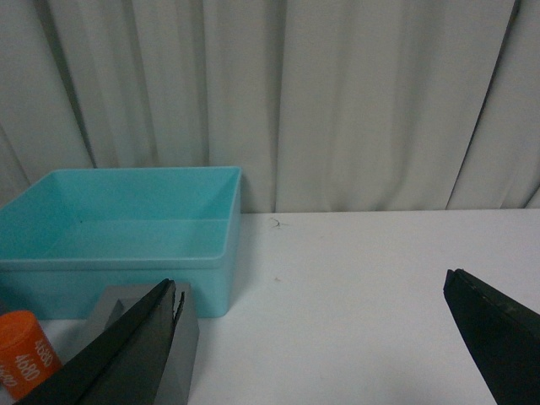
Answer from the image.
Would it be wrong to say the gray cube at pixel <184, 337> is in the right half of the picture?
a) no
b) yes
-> b
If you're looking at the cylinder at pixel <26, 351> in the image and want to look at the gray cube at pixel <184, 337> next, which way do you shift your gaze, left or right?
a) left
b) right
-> b
